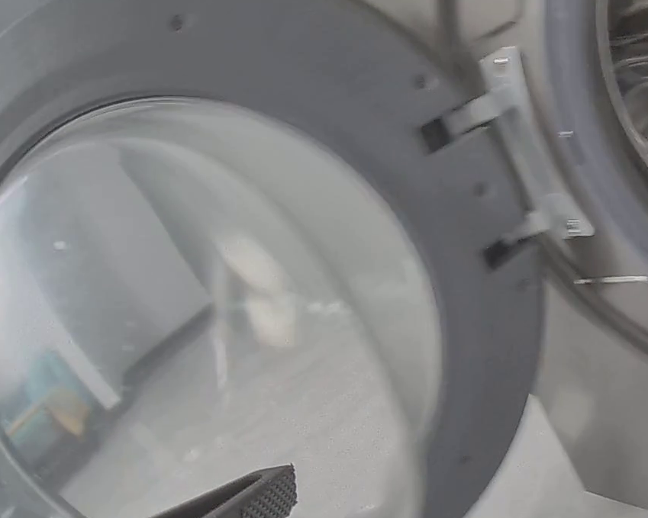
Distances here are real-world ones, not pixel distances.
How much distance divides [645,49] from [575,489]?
0.59m

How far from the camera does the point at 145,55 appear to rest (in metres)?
0.21

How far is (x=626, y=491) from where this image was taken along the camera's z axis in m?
0.32

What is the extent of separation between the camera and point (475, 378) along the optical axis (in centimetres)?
23.0

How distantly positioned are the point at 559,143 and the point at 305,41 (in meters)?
0.16

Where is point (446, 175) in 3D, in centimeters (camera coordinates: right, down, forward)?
(6.5, -4.7, 20.8)

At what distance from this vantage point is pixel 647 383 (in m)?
0.23

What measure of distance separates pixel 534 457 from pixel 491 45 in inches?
23.34

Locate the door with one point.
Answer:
[192, 220]

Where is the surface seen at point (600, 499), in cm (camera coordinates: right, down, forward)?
(33.8, 32.7, 38.1)

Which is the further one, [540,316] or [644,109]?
[644,109]

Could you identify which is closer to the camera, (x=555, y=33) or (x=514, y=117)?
(x=555, y=33)

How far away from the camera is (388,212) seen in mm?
215

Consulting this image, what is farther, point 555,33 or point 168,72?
point 168,72

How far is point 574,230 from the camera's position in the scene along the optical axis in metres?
0.22

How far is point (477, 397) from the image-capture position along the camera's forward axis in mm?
233

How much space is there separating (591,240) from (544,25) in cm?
13.9

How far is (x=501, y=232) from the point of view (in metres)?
0.21
